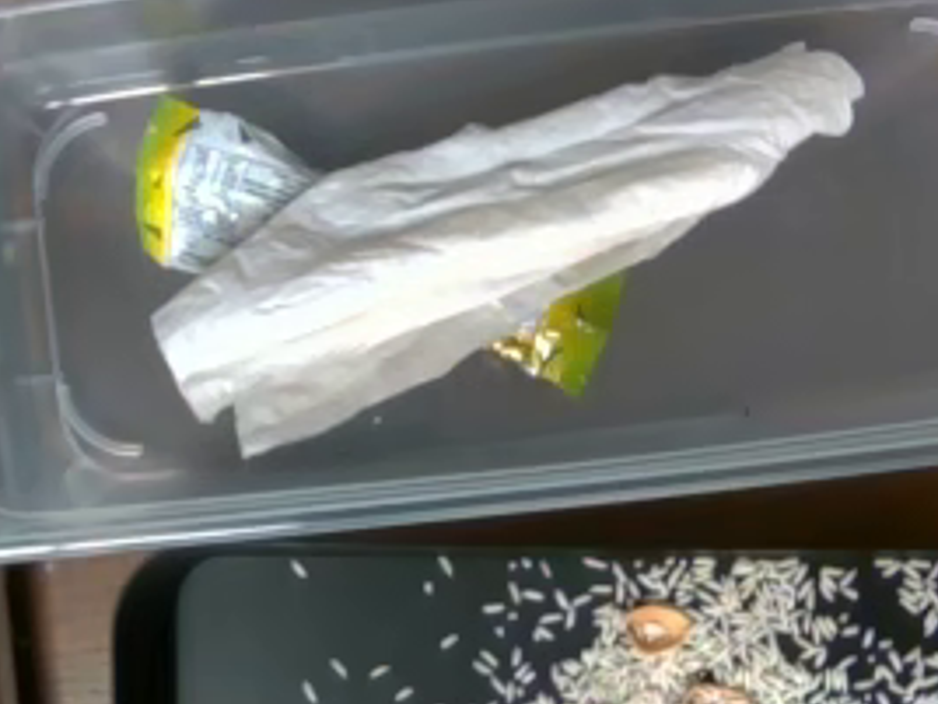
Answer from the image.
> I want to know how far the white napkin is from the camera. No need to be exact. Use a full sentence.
From the viewpoint of this photo, the white napkin is 12 inches away.
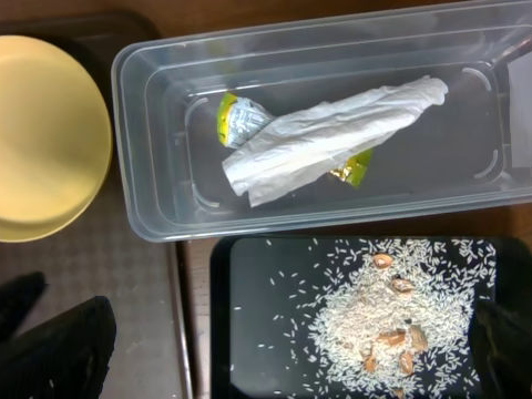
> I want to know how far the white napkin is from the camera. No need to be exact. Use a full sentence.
From the viewpoint of this photo, the white napkin is 12 inches away.
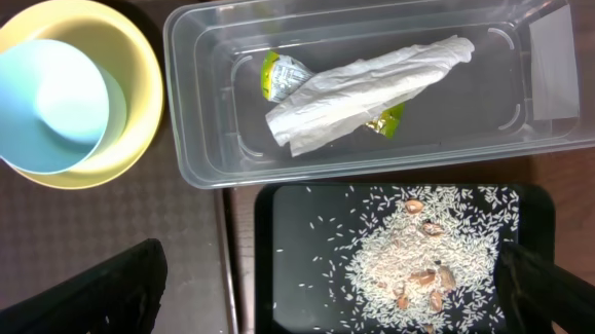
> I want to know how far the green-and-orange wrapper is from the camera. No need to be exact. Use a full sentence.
From the viewpoint of this photo, the green-and-orange wrapper is 12 inches away.
